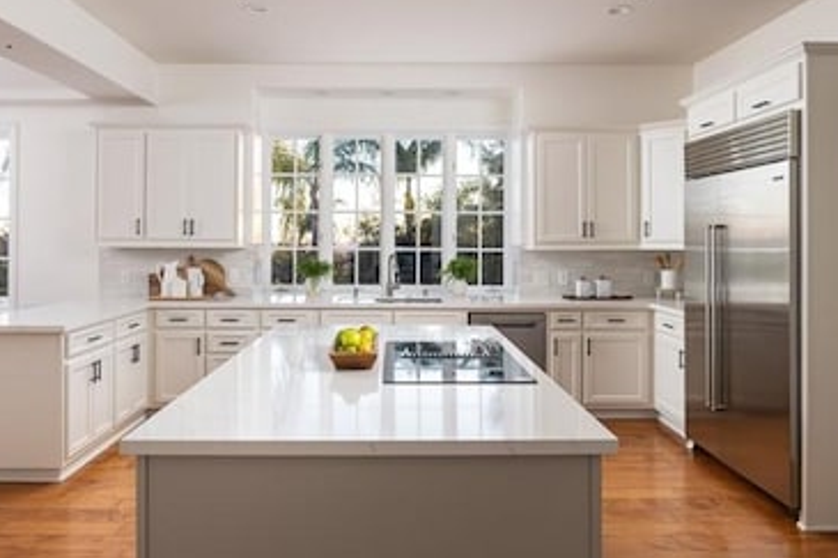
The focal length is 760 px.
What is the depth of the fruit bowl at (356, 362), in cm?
273.1
